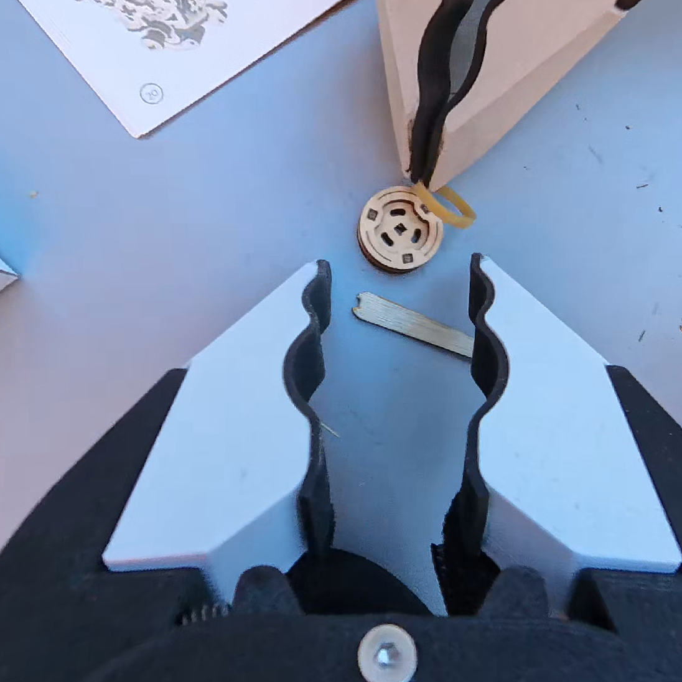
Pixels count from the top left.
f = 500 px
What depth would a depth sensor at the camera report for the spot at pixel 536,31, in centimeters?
9.6

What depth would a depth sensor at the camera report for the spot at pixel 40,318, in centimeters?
15.2

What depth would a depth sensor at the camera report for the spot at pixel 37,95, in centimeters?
15.3

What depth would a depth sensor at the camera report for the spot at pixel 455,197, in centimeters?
15.8

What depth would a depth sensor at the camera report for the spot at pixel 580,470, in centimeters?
7.1

